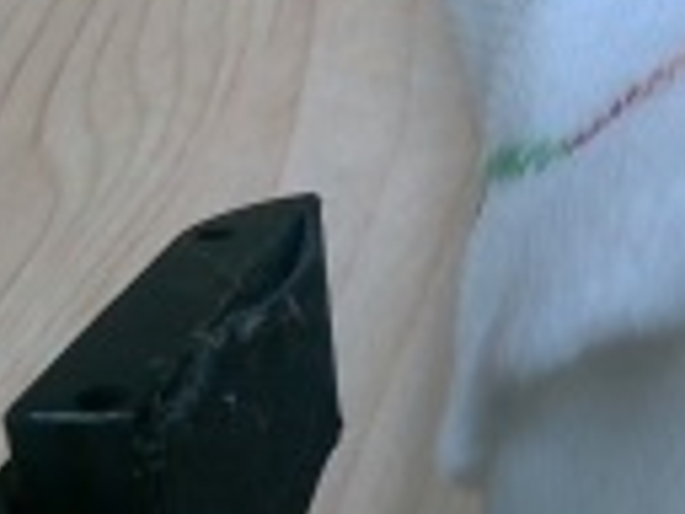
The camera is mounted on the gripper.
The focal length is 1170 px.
Prompt: Please report the distance between the lens and the point at (355,200). Use a full sentence.
Response: The point at (355,200) is at a depth of 6.7 in.

Prompt: From where this photo was taken, how far away is the point at (580,436)? Use a full sentence.
Response: The camera depth at the point at (580,436) is 5.5 in.

Prompt: closer one? the point at (248,297) / the point at (398,404)
Use a full sentence.
Response: Of the point at (248,297) and the point at (398,404), the one in front from the camera's view is the point at (248,297).

